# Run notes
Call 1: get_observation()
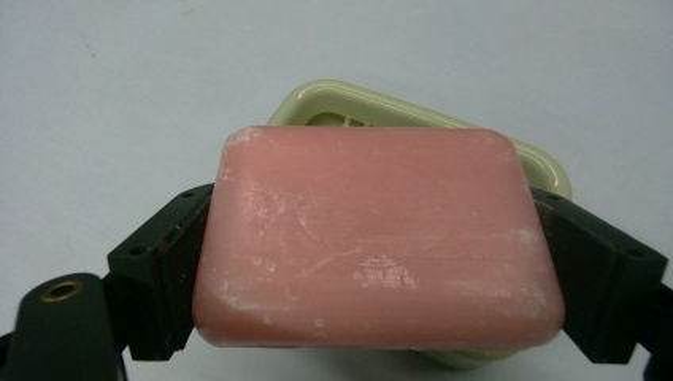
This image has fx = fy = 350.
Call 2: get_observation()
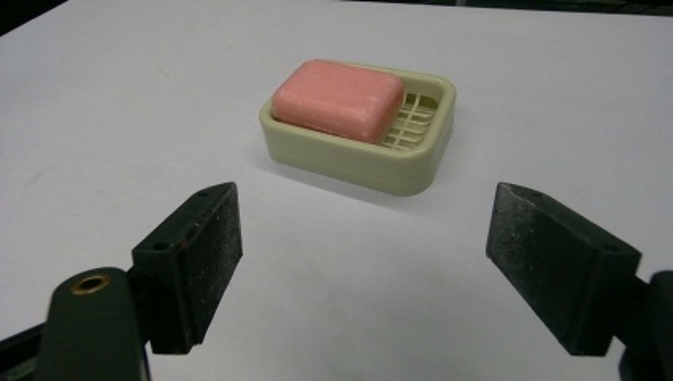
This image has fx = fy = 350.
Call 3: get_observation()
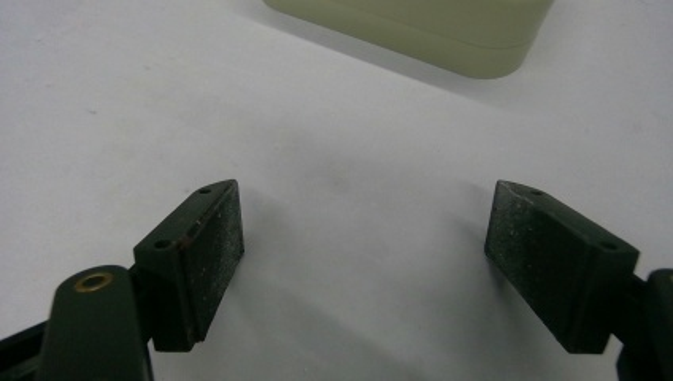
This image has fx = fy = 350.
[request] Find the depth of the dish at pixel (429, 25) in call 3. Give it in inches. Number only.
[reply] 5.0
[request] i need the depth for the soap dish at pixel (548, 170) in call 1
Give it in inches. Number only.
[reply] 5.1
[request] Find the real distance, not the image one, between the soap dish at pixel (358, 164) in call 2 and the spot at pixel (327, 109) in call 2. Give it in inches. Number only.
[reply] 1.6
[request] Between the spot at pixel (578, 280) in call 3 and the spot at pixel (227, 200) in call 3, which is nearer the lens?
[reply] spot at pixel (578, 280) in call 3
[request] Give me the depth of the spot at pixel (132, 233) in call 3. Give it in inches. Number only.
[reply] 4.2
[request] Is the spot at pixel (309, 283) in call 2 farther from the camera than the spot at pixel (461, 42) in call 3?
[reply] yes
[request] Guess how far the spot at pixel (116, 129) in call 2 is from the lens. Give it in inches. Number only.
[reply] 12.0
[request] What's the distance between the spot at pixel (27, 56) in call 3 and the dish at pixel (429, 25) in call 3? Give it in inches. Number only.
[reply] 6.4
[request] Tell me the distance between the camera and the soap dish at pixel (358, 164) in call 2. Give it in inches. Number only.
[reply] 8.4
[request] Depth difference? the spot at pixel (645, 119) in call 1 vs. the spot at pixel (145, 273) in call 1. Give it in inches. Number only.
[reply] 4.4
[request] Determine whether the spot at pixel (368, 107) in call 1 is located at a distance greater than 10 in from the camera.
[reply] no
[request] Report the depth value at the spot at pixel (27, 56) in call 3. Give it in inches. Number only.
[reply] 5.6
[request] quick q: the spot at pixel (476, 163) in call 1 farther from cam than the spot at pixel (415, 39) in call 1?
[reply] no
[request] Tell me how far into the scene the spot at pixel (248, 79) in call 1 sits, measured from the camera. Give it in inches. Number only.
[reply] 8.3
